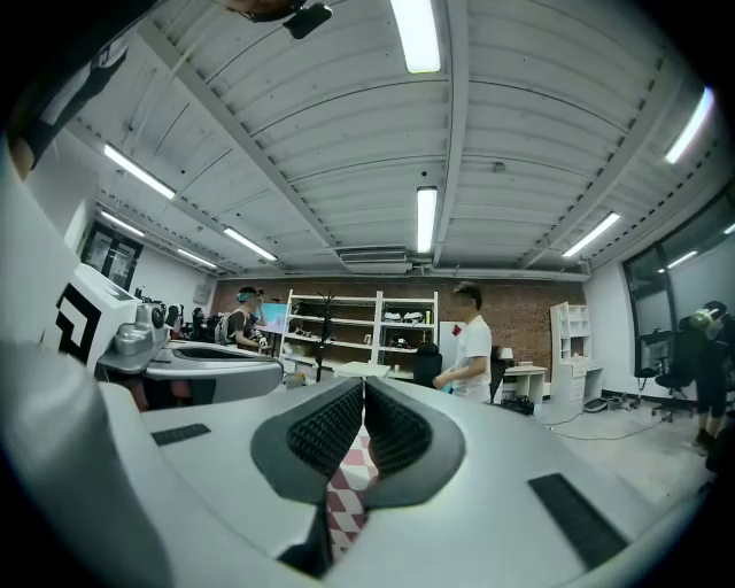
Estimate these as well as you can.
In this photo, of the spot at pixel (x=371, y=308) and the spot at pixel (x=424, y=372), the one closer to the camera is the spot at pixel (x=424, y=372).
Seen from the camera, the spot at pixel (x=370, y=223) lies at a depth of 2.73 m.
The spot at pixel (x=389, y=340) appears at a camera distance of 3.52 m.
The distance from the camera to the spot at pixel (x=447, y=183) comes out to 1.54 m.
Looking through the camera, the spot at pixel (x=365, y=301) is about 3.40 m away.
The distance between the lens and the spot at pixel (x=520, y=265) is 3.05 m.
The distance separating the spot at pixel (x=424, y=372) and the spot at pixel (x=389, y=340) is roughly 1.22 m.
